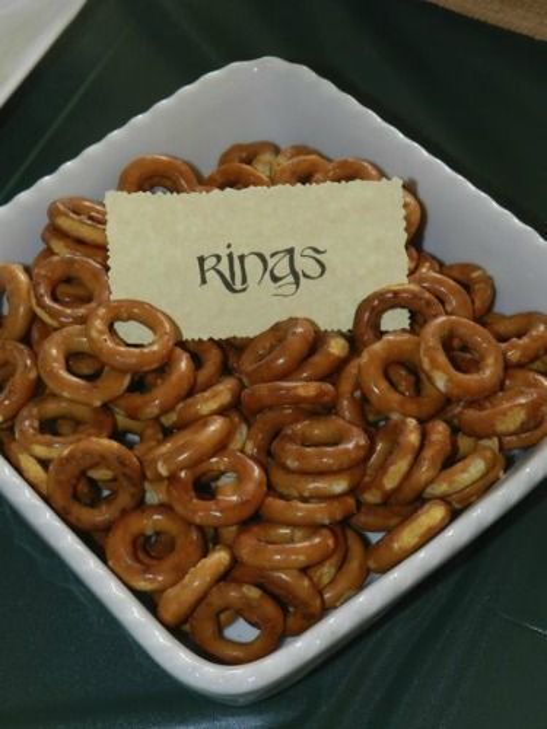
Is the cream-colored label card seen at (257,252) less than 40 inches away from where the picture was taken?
Yes
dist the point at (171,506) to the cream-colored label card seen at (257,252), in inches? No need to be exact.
3 inches
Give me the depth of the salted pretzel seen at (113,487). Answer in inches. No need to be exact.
20 inches
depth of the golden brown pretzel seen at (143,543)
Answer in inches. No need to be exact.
20 inches
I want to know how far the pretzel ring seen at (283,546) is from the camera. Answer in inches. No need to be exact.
19 inches
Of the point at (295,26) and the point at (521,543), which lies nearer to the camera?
The point at (521,543)
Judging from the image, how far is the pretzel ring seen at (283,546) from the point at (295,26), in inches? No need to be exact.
10 inches
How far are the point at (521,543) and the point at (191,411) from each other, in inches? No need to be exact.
4 inches
